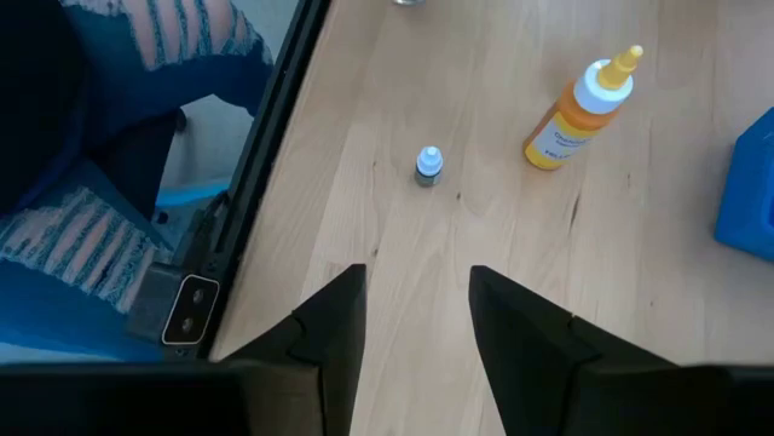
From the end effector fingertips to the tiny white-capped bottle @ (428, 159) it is 16.8 cm.
